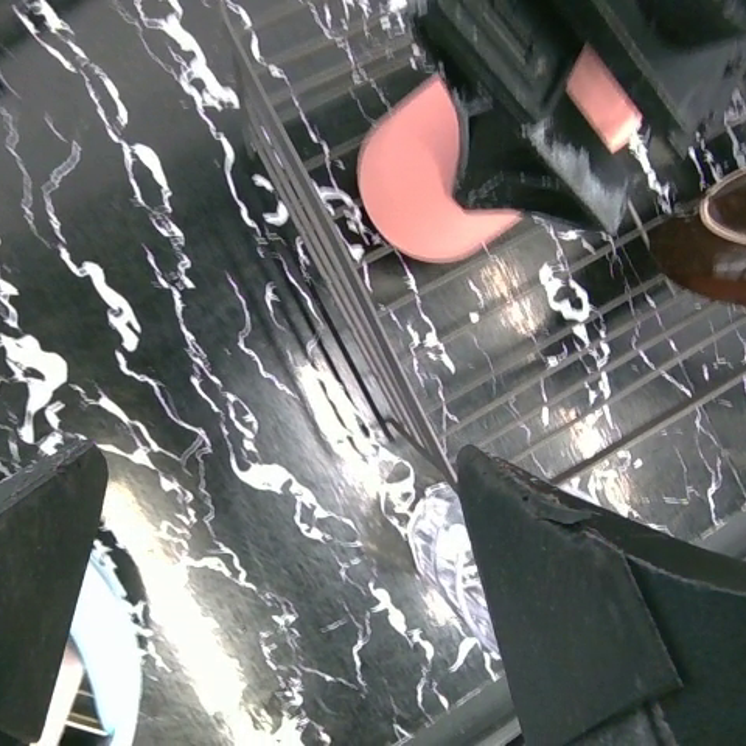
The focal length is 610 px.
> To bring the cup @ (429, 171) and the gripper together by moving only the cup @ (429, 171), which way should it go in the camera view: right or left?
left
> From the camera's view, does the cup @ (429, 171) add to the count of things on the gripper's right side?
yes
